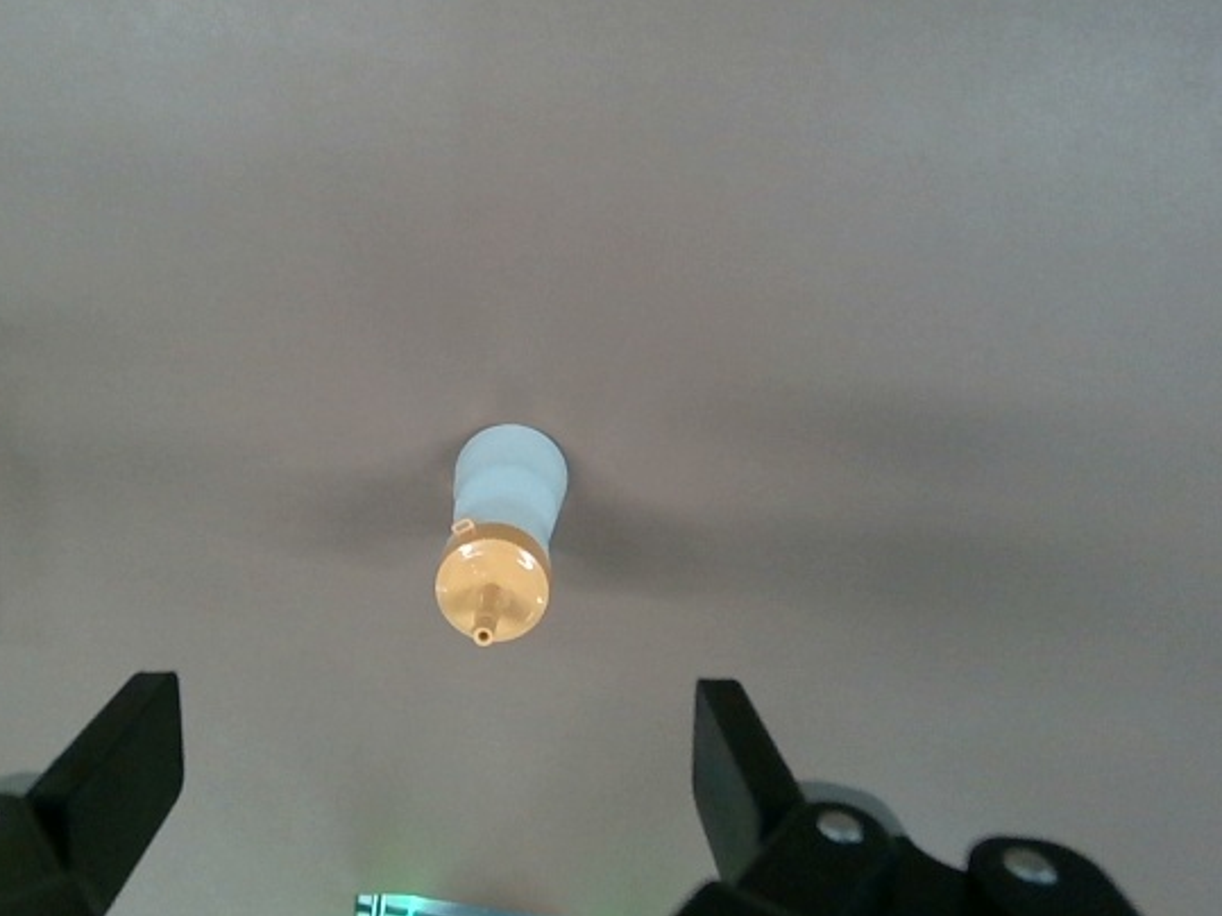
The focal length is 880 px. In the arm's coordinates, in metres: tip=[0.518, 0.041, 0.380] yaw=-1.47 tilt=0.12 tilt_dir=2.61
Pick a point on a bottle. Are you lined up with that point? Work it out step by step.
Bottle: at (502, 536)
Spot straight below the gripper: (522, 341)
Offset right in the picture ≈ -0.005 m
Offset up in the picture ≈ -0.067 m
Picture right, in the arm's axes = (cos(yaw), sin(yaw)) = (cos(-1.47), sin(-1.47)) = (0.101, -0.995)
Picture up, in the arm's axes = (-sin(yaw), cos(yaw)) = (0.995, 0.101)
Move = offset right × picture right + offset up × picture up = -0.005 × (0.101, -0.995) + (-0.067) × (0.995, 0.101) = (-0.067, -0.002) m
Goal = tip + move = (0.518, 0.041) + (-0.067, -0.002) = (0.451, 0.039) m
Length of the move = √((-0.067)² + (-0.002)²) = 0.067 m
Lined up (within 0.02 m)? 0.067 ≥ 0.02, so no
